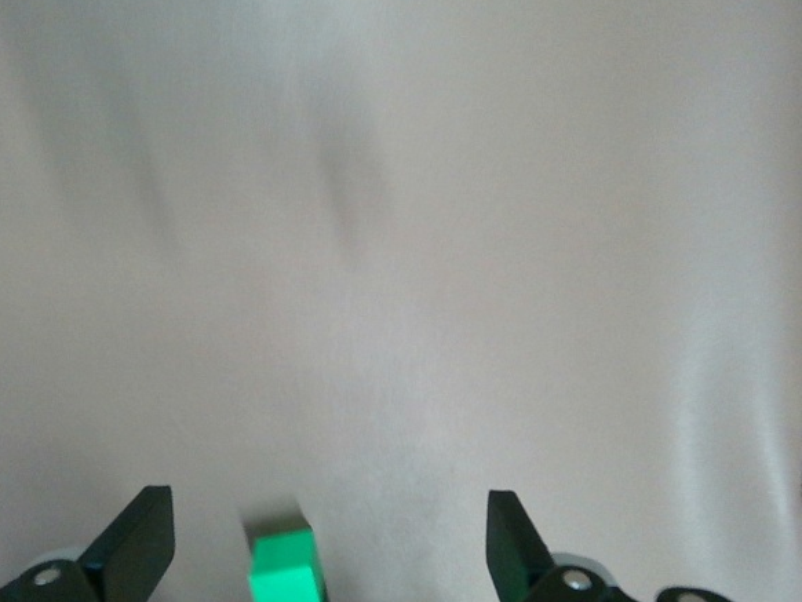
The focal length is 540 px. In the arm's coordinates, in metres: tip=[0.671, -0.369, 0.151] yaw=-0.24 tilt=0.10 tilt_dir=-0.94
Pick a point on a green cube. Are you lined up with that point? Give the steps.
Green cube: pixel (285, 577)
Going straight down, the gripper lands at: (328, 396)
Offset right in the picture ≈ -0.026 m
Offset up in the picture ≈ -0.093 m
Picture right, in the arm's axes = (cos(yaw), sin(yaw)) = (cos(-0.24), sin(-0.24)) = (0.971, -0.238)
Picture up, in the arm's axes = (-sin(yaw), cos(yaw)) = (0.238, 0.971)
Move = offset right × picture right + offset up × picture up = -0.026 × (0.971, -0.238) + (-0.093) × (0.238, 0.971) = (-0.047, -0.084) m
New position = tip + move = (0.671, -0.369) + (-0.047, -0.084) = (0.624, -0.453) m
Distance to move = √((-0.047)² + (-0.084)²) = 0.096 m
Lined up (within 0.02 m)? 0.096 ≥ 0.02, so no
